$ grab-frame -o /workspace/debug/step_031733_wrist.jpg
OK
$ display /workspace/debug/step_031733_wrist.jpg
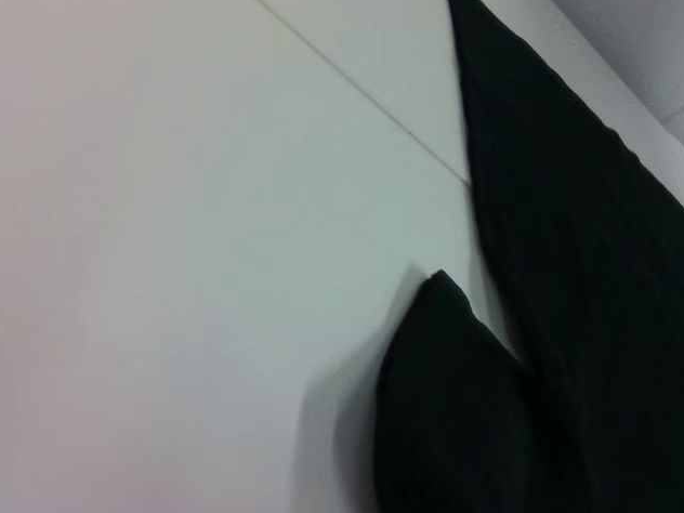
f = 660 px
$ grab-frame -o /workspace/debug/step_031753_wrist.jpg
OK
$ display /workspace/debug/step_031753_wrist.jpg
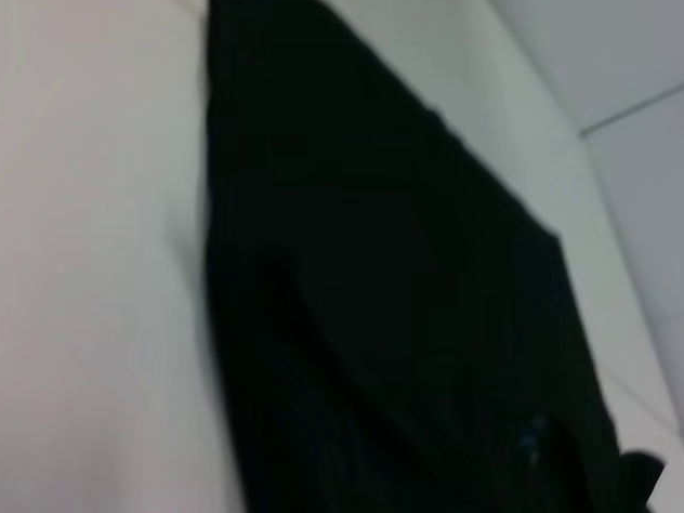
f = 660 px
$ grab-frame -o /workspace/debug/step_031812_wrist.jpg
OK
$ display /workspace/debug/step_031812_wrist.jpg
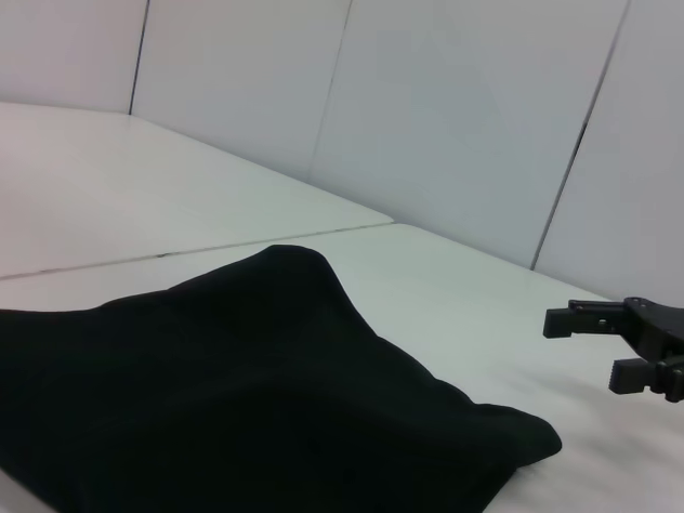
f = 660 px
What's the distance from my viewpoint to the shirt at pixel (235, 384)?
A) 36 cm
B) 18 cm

A) 36 cm

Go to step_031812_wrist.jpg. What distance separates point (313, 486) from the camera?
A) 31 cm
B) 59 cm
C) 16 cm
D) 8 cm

A) 31 cm

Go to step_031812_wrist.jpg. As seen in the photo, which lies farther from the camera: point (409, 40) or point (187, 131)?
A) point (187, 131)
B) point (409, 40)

A) point (187, 131)

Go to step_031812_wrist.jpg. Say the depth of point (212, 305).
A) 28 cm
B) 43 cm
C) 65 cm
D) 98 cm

B) 43 cm

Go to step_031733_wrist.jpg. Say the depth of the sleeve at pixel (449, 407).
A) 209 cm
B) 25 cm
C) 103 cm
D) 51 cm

B) 25 cm

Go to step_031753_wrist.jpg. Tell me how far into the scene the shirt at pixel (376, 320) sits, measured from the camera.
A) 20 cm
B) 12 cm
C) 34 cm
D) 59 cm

C) 34 cm

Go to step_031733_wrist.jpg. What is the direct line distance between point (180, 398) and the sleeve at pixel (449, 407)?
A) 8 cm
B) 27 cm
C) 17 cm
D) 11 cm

D) 11 cm

